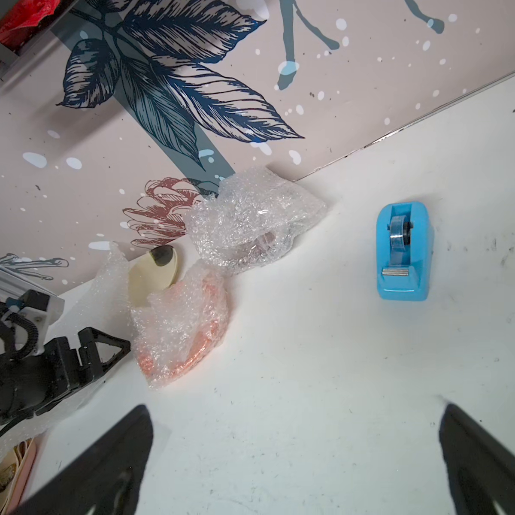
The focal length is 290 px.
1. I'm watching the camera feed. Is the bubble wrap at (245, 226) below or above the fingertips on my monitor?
Above
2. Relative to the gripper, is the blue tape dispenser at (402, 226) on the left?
Nope
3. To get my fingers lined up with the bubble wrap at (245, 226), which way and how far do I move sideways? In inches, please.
2.9 inches left
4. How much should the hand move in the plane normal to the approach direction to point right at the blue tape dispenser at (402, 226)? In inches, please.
4.4 inches right, 0.9 inches down
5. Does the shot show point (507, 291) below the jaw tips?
Nope
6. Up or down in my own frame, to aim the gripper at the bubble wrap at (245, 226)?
Down
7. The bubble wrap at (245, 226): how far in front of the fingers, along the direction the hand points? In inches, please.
About 12.7 inches
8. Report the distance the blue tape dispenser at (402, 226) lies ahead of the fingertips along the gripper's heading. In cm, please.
About 22.7 centimeters
